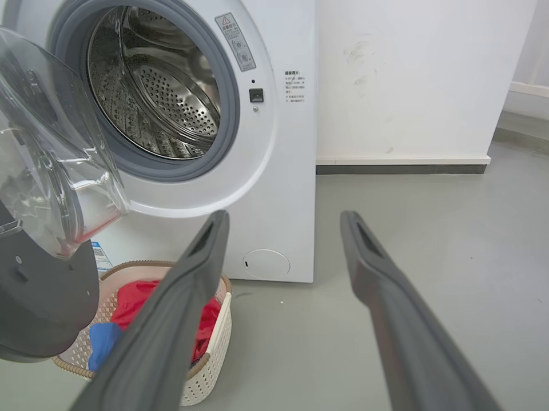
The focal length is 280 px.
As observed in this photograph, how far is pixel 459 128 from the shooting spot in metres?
1.004

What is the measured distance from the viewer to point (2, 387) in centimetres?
56.5

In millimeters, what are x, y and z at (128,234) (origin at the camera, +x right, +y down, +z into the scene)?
(-346, 69, 671)

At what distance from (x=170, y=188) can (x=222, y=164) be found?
0.442 ft

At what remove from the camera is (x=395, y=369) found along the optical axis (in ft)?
0.216

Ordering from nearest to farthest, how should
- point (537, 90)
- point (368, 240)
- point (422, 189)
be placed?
point (368, 240) → point (422, 189) → point (537, 90)

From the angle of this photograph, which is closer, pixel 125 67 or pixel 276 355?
pixel 276 355

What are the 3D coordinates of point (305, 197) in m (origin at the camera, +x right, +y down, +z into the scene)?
(0.060, -0.016, 0.546)

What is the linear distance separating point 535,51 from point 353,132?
1002mm

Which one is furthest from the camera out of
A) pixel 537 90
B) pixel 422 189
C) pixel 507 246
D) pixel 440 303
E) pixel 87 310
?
pixel 537 90

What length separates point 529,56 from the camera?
1.219m

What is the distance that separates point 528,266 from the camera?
0.720 metres

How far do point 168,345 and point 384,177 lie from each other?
117.5 centimetres

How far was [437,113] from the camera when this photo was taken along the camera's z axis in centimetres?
98.4

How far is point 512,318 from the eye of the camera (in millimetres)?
609

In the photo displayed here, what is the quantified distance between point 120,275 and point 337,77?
882 millimetres

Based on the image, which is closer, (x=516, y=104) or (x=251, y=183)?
(x=251, y=183)

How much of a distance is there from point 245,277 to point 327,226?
33.3cm

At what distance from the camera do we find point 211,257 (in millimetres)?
88

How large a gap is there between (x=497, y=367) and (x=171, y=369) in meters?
0.720

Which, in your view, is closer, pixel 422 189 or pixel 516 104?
pixel 422 189

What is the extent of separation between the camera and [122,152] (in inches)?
23.23

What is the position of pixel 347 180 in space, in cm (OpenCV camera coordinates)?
(29.4, -10.5, 113.8)
